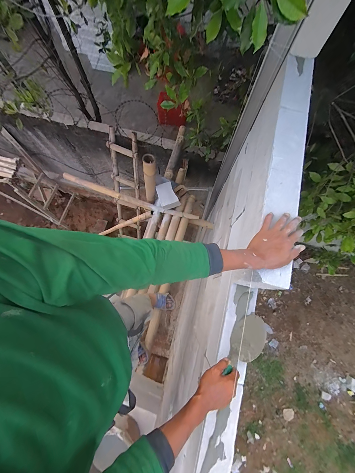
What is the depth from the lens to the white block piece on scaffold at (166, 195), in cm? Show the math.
Edges: (160, 183), (172, 208)
Real size across the line of sight: about 23.7 cm
Size in the image = sqrt((172 - 160)^2 + (208 - 183)^2) = 28 px
Focal length: about 190 px
Distance from the camera = focal length * real size / size in the image = 190 * 23.7 / 28 = 160.8 cm
